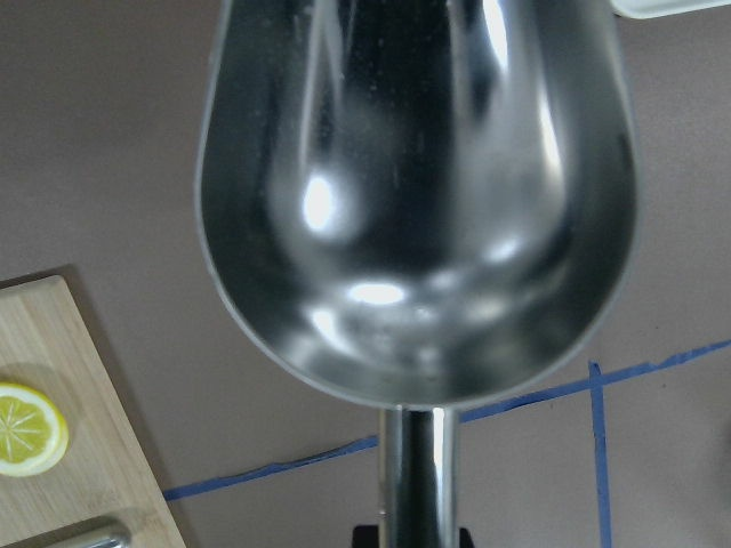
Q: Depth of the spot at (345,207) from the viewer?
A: I'd say 10.2 cm.
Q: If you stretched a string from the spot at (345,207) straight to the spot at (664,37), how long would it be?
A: Roughly 32.4 cm.
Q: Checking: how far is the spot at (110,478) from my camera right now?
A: It's about 35.6 cm away.
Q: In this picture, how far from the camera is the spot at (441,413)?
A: Looks like 8.8 cm.
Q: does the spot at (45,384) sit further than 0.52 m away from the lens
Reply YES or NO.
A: NO.
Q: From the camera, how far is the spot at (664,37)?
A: Roughly 32.8 cm from the viewpoint.
